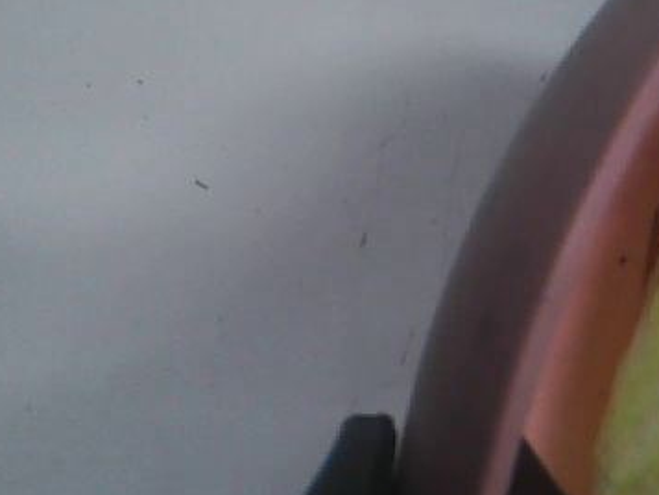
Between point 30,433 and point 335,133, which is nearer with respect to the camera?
point 30,433

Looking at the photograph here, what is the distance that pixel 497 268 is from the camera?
0.10 meters

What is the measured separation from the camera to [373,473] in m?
0.10

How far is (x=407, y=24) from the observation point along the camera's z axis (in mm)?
267

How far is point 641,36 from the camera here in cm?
9.4

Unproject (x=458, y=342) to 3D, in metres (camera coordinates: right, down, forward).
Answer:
(0.014, 0.010, 0.096)

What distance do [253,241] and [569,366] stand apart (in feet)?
0.48

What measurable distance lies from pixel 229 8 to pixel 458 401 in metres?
0.17

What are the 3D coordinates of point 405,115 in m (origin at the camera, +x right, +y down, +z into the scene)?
(0.023, -0.039, 0.273)

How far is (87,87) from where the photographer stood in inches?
8.94

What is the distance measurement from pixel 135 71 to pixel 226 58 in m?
0.02

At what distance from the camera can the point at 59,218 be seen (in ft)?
0.76

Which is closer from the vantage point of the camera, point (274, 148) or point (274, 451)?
point (274, 148)

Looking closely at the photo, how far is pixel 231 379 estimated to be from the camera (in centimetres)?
26.4

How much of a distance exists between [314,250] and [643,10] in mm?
177

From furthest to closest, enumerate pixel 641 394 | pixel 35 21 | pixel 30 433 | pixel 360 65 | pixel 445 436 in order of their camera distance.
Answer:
pixel 360 65 → pixel 30 433 → pixel 35 21 → pixel 641 394 → pixel 445 436

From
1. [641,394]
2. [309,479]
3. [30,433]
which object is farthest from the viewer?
[309,479]

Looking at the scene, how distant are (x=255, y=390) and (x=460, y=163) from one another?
94 millimetres

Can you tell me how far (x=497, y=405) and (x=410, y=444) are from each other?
0.01 meters

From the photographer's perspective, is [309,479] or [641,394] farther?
[309,479]

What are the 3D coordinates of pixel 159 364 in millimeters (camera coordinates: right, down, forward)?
(-45, 31, 252)

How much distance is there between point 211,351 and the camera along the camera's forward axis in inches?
10.20

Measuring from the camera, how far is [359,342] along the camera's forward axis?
284 millimetres
